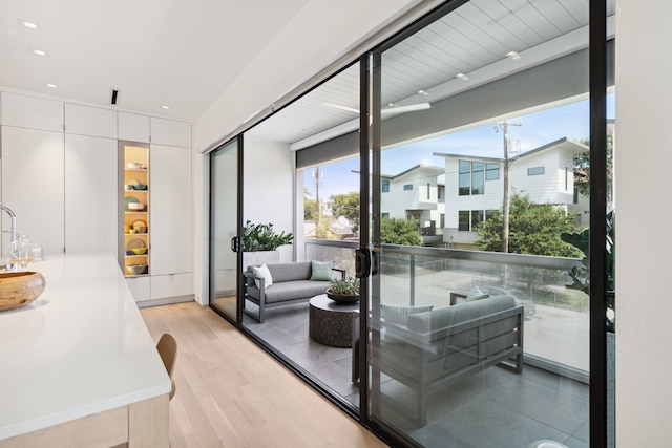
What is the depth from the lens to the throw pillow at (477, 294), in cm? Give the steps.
Edge pixels: (464, 299), (490, 295)
Physical size across the line of sight ≈ 10.9 cm
Size in the image = √((490 − 464)² + (299 − 295)²) = 26 px
Focal length ≈ 350 px
Distance from the camera = focal length × physical size ÷ size in the image = 350 × 10.9 ÷ 26 = 146.7 cm
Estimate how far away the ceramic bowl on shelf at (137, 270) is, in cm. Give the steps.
Edge pixels: (126, 269), (147, 268)
Physical size across the line of sight ≈ 29.2 cm
Size in the image = √((147 − 126)² + (269 − 268)²) = 21 px
Distance from the camera = focal length × physical size ÷ size in the image = 350 × 29.2 ÷ 21 = 486.7 cm
